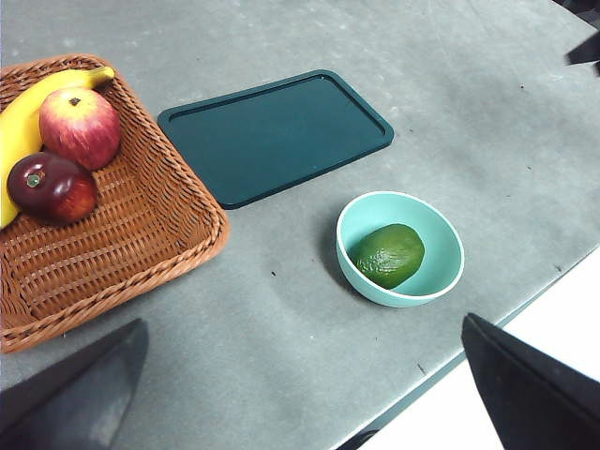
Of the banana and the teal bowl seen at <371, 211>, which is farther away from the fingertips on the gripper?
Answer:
the banana
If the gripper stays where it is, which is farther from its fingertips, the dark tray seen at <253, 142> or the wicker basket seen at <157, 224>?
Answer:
the dark tray
